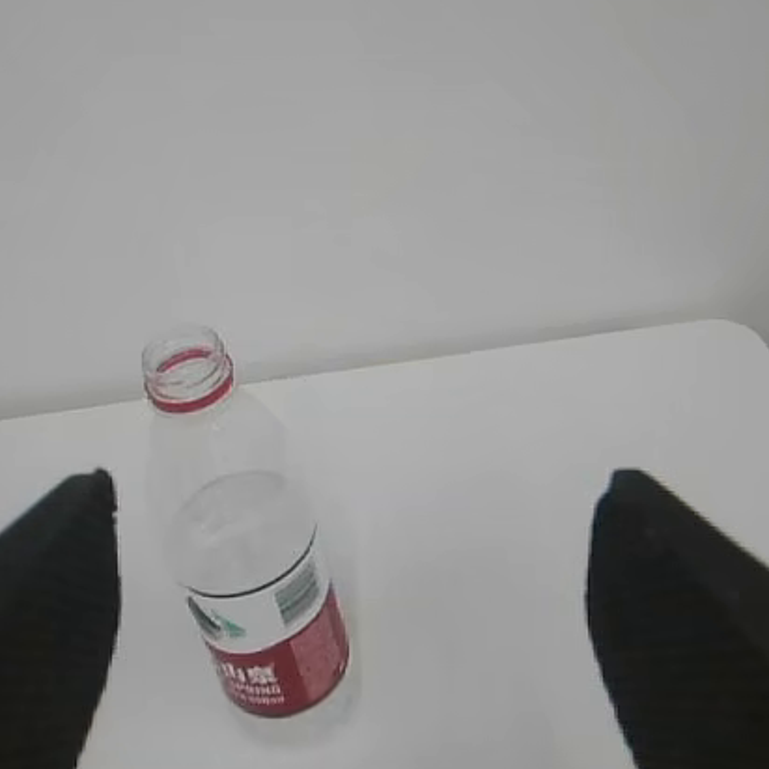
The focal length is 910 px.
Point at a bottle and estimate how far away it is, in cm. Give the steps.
Location: (249, 566)
Endpoints: (165, 544), (306, 502)
Apparent size = √((306 - 165)² + (544 - 502)²) = 147 px
Physical size ≈ 5.6 cm
Distance from the camera = focal length × physical size / apparent size = 910 × 5.6 / 147 = 34.7 cm
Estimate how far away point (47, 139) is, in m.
0.540
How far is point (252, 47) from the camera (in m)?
0.512
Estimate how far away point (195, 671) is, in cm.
47.0
